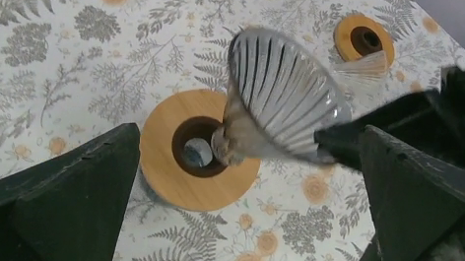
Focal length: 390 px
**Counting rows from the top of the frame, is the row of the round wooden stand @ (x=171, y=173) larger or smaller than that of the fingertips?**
larger

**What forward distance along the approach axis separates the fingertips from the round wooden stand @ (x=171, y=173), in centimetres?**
8.2 centimetres

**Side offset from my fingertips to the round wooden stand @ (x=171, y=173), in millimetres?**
71 millimetres to the left

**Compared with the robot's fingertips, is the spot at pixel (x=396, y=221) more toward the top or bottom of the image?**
bottom

